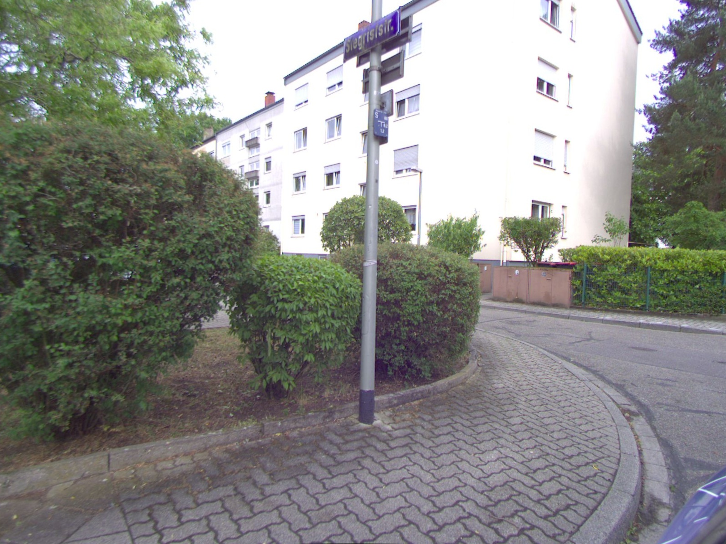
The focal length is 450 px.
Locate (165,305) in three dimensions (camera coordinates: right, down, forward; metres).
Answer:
(-1.17, 0.19, 2.64)

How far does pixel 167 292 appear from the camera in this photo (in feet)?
8.80

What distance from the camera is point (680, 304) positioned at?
11900mm

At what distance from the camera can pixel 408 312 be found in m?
4.39

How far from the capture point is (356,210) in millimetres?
8712

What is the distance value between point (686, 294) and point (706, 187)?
8.89m

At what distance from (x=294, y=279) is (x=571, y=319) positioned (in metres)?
9.50

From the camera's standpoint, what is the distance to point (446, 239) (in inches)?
653

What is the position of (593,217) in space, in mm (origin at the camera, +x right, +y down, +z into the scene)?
(10884, -2475, 21534)

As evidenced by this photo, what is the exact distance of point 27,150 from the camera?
224 cm

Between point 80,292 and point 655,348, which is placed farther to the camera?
point 655,348

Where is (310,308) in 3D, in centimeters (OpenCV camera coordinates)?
(-45, 30, 379)

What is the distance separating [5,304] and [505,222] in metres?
13.8

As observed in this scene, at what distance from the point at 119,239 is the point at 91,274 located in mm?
336

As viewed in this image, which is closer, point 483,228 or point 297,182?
point 483,228

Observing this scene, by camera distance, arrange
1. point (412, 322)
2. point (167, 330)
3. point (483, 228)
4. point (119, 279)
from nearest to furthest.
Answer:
point (119, 279) → point (412, 322) → point (167, 330) → point (483, 228)

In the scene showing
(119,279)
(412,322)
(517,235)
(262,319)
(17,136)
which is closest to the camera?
(17,136)

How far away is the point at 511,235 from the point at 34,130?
1369 centimetres

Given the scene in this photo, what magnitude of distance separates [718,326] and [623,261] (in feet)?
8.79

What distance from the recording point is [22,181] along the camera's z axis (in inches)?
86.2

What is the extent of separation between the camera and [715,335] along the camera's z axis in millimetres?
9541

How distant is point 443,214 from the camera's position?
20.2 metres

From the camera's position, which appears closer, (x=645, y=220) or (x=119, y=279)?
(x=119, y=279)
